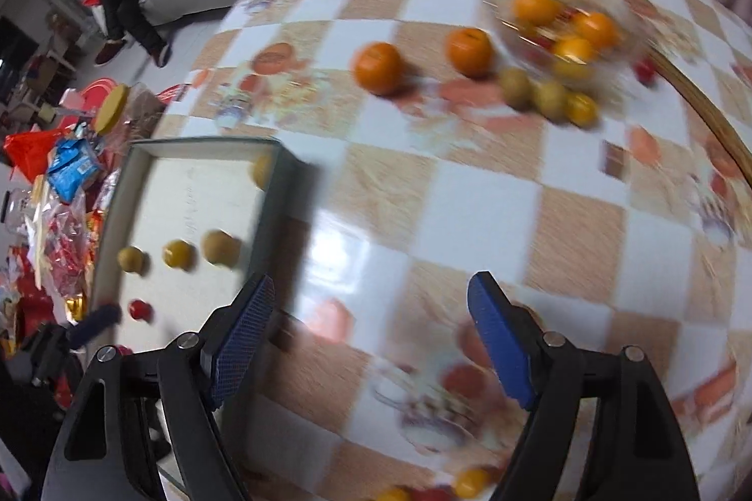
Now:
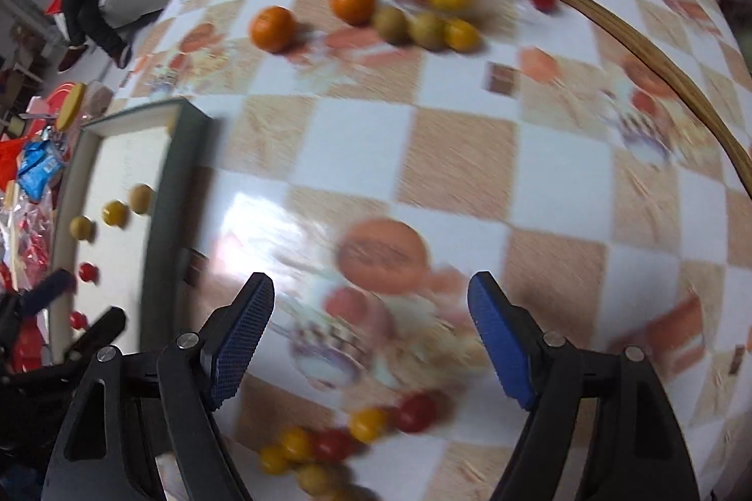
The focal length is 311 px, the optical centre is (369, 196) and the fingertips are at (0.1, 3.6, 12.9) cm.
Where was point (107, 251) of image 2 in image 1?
[166, 291]
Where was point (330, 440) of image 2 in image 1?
[432, 498]
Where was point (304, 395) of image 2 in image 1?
[406, 458]
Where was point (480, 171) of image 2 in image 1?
[595, 257]
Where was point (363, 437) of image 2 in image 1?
[465, 495]
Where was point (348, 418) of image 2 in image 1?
[451, 479]
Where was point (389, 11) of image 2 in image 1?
[514, 72]
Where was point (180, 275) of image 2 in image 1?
[266, 336]
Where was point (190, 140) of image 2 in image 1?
[281, 187]
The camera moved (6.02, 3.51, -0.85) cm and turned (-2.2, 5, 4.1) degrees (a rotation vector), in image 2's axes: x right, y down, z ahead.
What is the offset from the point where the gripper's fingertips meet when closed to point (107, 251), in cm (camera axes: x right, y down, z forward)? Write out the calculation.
In image 1: (166, 291)
Lens distortion: too large to triangulate
Estimated depth ≈ 21.4 cm
Right of the camera ≈ -24.9 cm
Down from the camera ≈ 5.2 cm
From the fingertips = (right, down, depth) - fingertips = (-24.9, 5.2, 21.4) - (0.1, 3.6, 12.9) = (-25.0, 1.6, 8.5) cm
Between the fingers? no
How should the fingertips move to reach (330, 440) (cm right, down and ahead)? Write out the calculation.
In image 1: (432, 498)
Lens distortion: too large to triangulate
Estimated depth ≈ 12.9 cm
Right of the camera ≈ -2.1 cm
Down from the camera ≈ 13.2 cm
From the fingertips = (right, down, depth) - fingertips = (-2.1, 13.2, 12.9) - (0.1, 3.6, 12.9) = (-2.2, 9.6, 0.0) cm
Between the fingers? no
